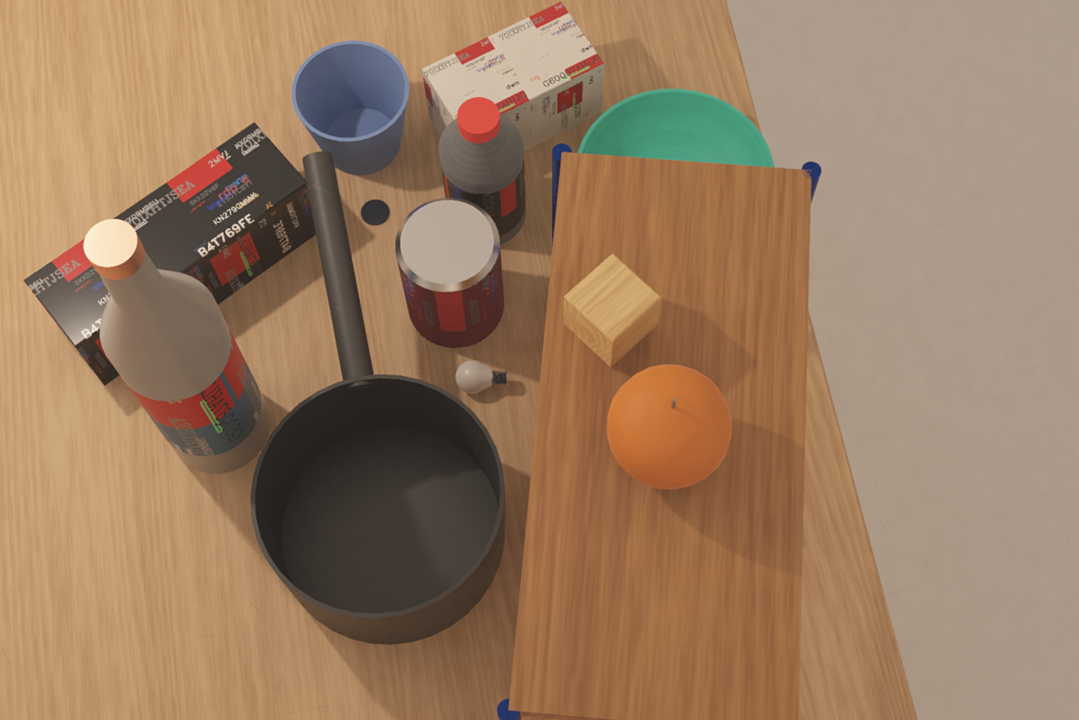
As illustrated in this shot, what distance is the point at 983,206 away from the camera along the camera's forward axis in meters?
1.926

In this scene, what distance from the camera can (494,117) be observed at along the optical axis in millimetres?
1064

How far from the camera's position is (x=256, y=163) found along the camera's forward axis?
3.703ft

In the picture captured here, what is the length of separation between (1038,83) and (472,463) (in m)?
1.212

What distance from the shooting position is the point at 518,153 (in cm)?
109.8

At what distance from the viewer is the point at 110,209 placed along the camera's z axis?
1.203 m

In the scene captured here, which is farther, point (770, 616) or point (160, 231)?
point (160, 231)

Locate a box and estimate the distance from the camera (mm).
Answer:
[523, 77], 1161 mm

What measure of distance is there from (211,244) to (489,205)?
0.673 ft

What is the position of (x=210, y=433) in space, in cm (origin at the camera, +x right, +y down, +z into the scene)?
(-22.7, 5.1, 104.3)

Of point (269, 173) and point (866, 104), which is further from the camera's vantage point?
point (866, 104)

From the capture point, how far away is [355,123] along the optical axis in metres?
1.226

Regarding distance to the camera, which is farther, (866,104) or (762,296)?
(866,104)

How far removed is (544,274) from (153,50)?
385mm

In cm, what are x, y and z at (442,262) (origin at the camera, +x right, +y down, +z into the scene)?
(-6.8, -6.8, 105.9)

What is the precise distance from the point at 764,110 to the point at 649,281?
1.109 m

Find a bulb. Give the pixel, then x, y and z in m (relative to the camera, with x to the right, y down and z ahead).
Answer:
(478, 377), at (-0.045, 0.013, 1.120)

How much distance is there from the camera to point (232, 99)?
48.84 inches

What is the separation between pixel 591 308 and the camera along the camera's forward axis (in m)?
0.883
